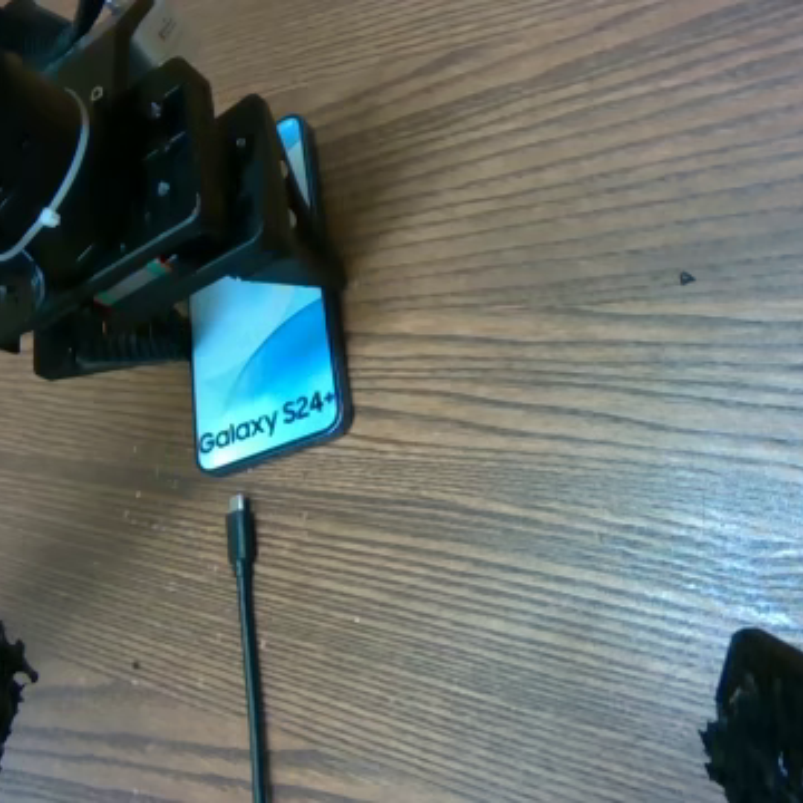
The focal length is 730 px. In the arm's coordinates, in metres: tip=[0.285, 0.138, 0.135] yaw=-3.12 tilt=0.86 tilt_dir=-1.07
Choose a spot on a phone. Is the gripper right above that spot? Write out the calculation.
Phone: pixel (268, 335)
Where the gripper would land: (602, 644)
Gap right in the picture ≈ -0.125 m
Gap up in the picture ≈ 0.122 m
Picture right, in the arm's axes = (cos(yaw), sin(yaw)) = (cos(-3.12), sin(-3.12)) = (-1.000, -0.022)
Picture up, in the arm's axes = (-sin(yaw), cos(yaw)) = (0.022, -1.000)
Move = gap right × picture right + gap up × picture up = -0.125 × (-1.000, -0.022) + 0.122 × (0.022, -1.000) = (0.128, -0.119) m
New position = tip + move = (0.285, 0.138) + (0.128, -0.119) = (0.413, 0.019) m
Length of the move = √(0.128² + (-0.119)²) = 0.175 m
Lined up (within 0.02 m)? 0.175 ≥ 0.02, so no
